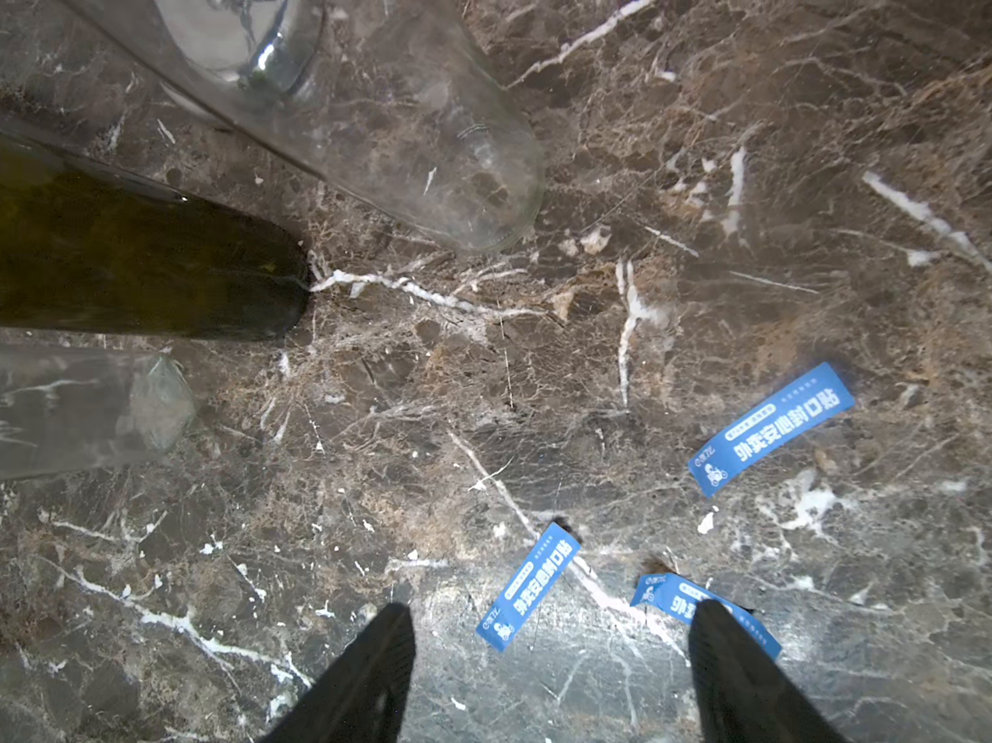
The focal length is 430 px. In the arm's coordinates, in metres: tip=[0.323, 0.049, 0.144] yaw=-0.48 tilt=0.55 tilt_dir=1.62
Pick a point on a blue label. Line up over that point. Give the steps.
Blue label: at (815, 397)
Spot straight below the gripper: (631, 486)
Error right in the image ≈ 0.082 m
Error up in the image ≈ 0.046 m
Image right, in the arm's axes = (cos(yaw), sin(yaw)) = (cos(-0.48), sin(-0.48)) = (0.887, -0.462)
Image up, in the arm's axes = (-sin(yaw), cos(yaw)) = (0.462, 0.887)
Move = error right × image right + error up × image up = 0.082 × (0.887, -0.462) + 0.046 × (0.462, 0.887) = (0.094, 0.003) m
Goal = tip + move = (0.323, 0.049) + (0.094, 0.003) = (0.417, 0.052) m
Length of the move = √(0.094² + 0.003²) = 0.094 m
Lined up before the move (within 0.02 m)? 0.094 ≥ 0.02, so no
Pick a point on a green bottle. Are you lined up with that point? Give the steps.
Green bottle: at (75, 245)
Spot straight below the gripper: (631, 486)
Error right in the image ≈ -0.211 m
Error up in the image ≈ 0.101 m
Image right, in the arm's axes = (cos(yaw), sin(yaw)) = (cos(-0.48), sin(-0.48)) = (0.887, -0.462)
Image up, in the arm's axes = (-sin(yaw), cos(yaw)) = (0.462, 0.887)
Move = error right × image right + error up × image up = -0.211 × (0.887, -0.462) + 0.101 × (0.462, 0.887) = (-0.140, 0.187) m
Goal = tip + move = (0.323, 0.049) + (-0.140, 0.187) = (0.183, 0.236) m
Length of the move = √((-0.140)² + 0.187²) = 0.234 m
Lined up (within 0.02 m)? 0.234 ≥ 0.02, so no
